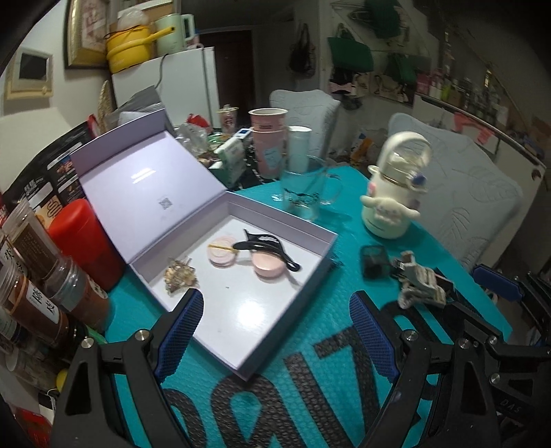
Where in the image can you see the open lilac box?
(289, 293)

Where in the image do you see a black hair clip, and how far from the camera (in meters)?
[267, 246], 0.306 meters

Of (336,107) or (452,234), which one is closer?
(452,234)

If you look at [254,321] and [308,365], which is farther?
[254,321]

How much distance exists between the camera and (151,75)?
0.643 metres

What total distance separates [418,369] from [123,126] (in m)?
0.495

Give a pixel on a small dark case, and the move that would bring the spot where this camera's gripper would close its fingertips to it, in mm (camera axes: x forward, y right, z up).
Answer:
(374, 262), offset (149, 144, -7)

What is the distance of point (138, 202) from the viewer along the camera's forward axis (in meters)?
0.301

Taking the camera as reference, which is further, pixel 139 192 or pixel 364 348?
pixel 139 192

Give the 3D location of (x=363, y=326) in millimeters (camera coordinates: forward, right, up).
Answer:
(91, 44, -46)

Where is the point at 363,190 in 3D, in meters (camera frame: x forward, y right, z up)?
(0.479, 0.219, 0.106)

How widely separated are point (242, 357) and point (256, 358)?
0.113ft

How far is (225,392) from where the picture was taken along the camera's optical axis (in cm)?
18.9

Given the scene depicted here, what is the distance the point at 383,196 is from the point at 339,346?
9.16 inches

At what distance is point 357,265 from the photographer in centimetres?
32.0

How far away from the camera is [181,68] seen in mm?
690

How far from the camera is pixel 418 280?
0.223m

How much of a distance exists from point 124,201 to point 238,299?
9.87 inches

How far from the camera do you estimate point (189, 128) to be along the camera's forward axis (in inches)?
18.02

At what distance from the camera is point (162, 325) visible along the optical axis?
76 mm
